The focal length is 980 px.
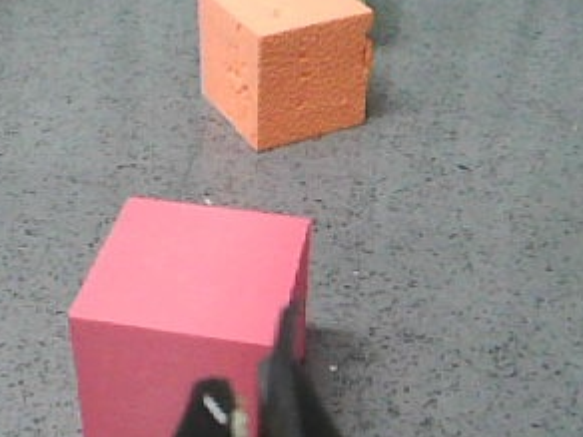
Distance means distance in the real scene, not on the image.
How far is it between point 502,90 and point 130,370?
0.974 feet

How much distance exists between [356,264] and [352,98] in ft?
0.351

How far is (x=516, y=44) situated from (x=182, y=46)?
18.7 cm

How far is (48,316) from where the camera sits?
36.7 cm

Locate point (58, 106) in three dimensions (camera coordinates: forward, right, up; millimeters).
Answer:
(491, -118, 57)

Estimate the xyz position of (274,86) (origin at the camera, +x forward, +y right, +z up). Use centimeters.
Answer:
(44.4, -0.8, 6.0)

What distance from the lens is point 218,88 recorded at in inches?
18.95

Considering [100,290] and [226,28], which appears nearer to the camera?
[100,290]

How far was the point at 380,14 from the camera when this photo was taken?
58.7 cm

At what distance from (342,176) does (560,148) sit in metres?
0.106

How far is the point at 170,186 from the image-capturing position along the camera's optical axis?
43.7 cm

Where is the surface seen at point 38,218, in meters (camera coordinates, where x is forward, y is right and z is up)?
(0.416, -0.108, 0.000)

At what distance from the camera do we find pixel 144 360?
284mm

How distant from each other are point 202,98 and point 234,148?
0.165 ft

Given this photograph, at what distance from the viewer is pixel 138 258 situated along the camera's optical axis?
0.301m

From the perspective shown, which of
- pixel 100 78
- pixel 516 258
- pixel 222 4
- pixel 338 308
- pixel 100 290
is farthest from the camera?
pixel 100 78

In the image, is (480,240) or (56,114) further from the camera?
(56,114)

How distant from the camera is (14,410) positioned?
32.9cm

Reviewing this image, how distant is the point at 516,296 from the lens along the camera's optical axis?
38.4 cm

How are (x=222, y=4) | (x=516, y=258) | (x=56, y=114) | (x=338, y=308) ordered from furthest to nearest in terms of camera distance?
(x=56, y=114) > (x=222, y=4) > (x=516, y=258) > (x=338, y=308)

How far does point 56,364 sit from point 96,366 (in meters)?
0.064

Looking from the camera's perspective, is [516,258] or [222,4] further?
[222,4]

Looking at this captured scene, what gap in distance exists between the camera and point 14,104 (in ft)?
1.615
